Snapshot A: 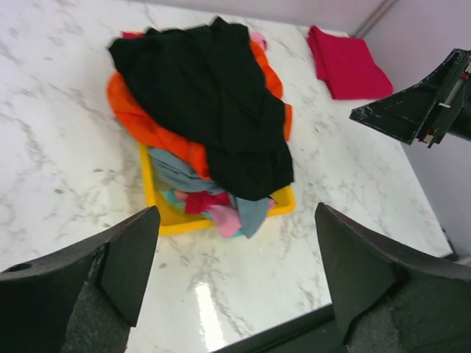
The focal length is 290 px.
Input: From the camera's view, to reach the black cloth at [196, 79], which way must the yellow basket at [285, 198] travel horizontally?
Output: Left.
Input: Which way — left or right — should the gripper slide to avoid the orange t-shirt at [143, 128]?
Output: Right.
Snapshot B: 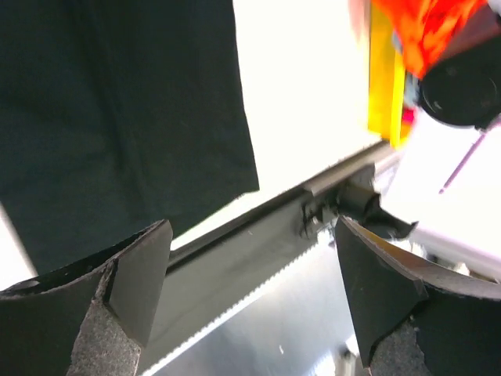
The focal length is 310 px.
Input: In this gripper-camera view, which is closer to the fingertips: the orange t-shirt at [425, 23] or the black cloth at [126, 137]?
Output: The black cloth.
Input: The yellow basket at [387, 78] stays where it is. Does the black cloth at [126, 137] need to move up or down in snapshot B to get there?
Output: Up.
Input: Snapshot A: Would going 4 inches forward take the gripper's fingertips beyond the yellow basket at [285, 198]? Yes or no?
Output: No.
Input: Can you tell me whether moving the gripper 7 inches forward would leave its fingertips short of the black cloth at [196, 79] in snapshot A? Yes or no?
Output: Yes.
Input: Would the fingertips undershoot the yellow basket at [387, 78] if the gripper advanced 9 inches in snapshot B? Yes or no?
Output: Yes.
